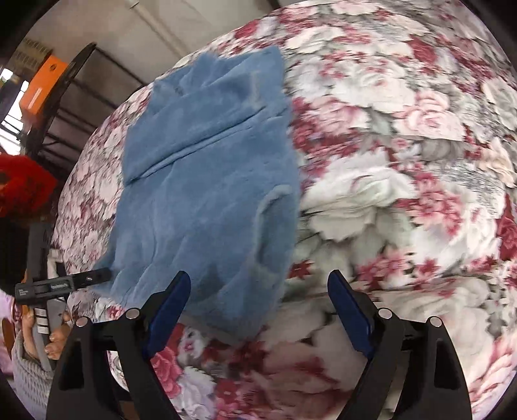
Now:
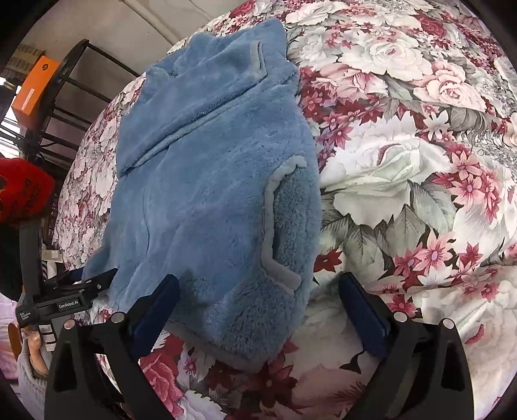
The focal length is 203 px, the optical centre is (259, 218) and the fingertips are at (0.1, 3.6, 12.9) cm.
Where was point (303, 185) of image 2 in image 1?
[286, 209]
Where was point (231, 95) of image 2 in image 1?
[232, 122]
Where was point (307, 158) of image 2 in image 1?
[291, 186]
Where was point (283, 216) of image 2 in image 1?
[269, 232]
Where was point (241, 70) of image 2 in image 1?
[241, 99]
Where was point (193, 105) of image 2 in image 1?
[199, 127]
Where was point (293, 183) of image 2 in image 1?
[278, 207]
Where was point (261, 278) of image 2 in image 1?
[249, 277]
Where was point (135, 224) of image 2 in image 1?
[141, 231]
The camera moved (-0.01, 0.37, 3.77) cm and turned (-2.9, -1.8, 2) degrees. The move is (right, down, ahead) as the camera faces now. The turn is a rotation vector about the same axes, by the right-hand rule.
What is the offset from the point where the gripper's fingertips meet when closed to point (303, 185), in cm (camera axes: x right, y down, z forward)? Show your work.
Same point in image 1: (286, 209)
Lens distortion: small
Without the rotation = (286, 209) rotated by (2.9, 1.8, -2) degrees = (292, 198)
Shift in y = 198 - 185 = 13 px
Pixels from centre = 198 - 218 = -20 px
Depth = (focal length * move down - pixels from centre * move ahead) / shift = (203 * 0.37 - (-20) * 3.77) / 13 = (75.11 - (-75.4)) / 13 = 150.51 / 13 = 11.6 cm
Right of the camera = (x - centre x) * depth / focal length = (303 - 259) * 11.6 / 203 = 2.5 cm
Down from the camera = (y - centre y) * depth / focal length = (185 - 218) * 11.6 / 203 = -1.9 cm
Offset = (right, down, depth) - fingertips = (2.5, -1.9, 11.6) - (0.1, 3.6, 12.9) = (2.4, -5.5, -1.3) cm
Between the fingers? no
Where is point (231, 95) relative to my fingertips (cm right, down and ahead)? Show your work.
Same point in image 1: (232, 122)
Lens distortion: too large to triangulate
Depth ≈ 19.6 cm
Right of the camera ≈ -3.2 cm
Down from the camera ≈ -13.9 cm
Offset = (right, down, depth) - fingertips = (-3.2, -13.9, 19.6) - (0.1, 3.6, 12.9) = (-3.3, -17.5, 6.7) cm
Between the fingers? no
